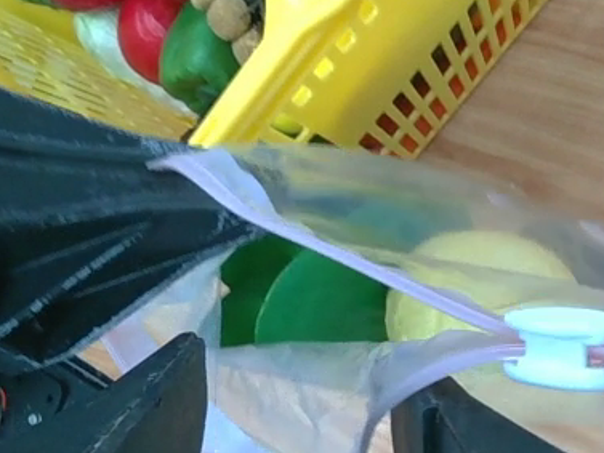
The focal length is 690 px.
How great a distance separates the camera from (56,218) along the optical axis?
142mm

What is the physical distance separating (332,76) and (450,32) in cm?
10.8

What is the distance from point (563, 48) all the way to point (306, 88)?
24.5 cm

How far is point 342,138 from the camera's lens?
1.178 ft

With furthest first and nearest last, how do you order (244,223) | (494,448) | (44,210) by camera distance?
(244,223) > (44,210) > (494,448)

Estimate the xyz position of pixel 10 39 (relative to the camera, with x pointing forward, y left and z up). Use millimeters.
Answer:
(438, 181, 116)

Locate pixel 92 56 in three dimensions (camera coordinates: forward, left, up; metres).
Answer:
(0.521, 0.155, 0.125)

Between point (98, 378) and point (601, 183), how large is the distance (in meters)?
0.417

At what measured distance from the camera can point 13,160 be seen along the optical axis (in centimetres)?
14.3

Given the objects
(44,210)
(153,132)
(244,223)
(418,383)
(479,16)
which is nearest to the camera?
(418,383)

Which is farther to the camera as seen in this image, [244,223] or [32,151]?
[244,223]

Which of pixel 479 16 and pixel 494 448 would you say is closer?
pixel 494 448

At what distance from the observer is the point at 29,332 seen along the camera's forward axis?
0.174 m

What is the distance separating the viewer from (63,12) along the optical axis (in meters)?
0.523

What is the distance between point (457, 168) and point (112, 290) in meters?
0.336

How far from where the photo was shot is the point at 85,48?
20.47 inches

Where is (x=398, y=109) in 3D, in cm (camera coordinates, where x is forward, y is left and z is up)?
(39.5, -5.5, 6.6)

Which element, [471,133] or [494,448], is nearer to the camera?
[494,448]

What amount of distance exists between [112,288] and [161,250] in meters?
0.019

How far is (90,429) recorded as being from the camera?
9.2cm

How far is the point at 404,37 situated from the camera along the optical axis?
334 mm

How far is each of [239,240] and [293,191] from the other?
2.0 centimetres

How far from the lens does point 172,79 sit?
0.415 metres
